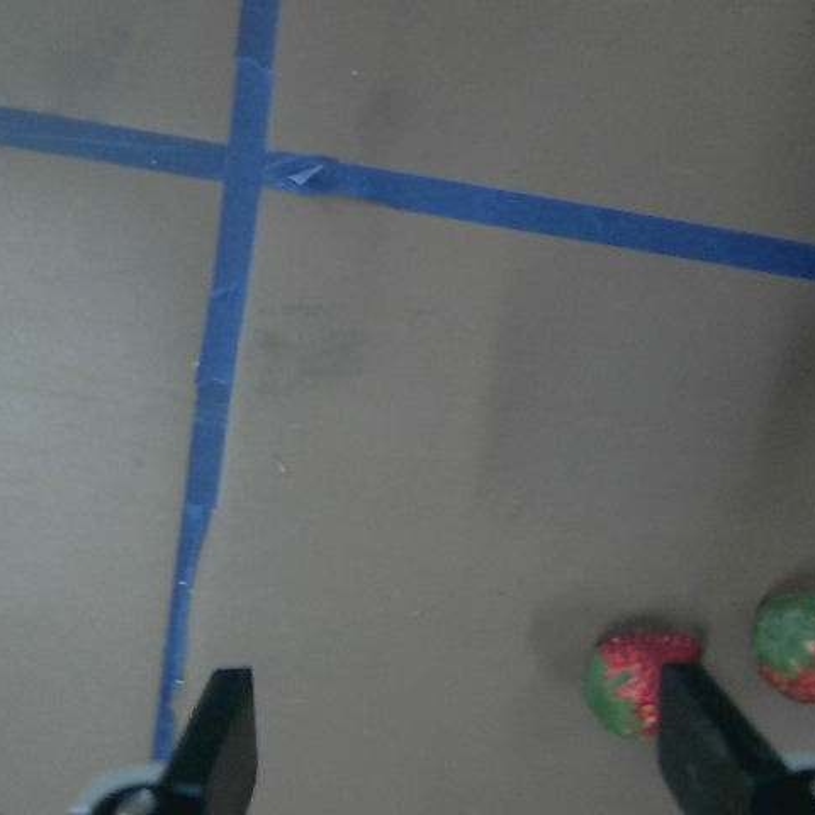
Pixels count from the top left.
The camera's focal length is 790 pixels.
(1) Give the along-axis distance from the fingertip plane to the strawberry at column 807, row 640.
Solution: approximately 71 mm
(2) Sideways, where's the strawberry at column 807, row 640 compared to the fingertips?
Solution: 109 mm to the right
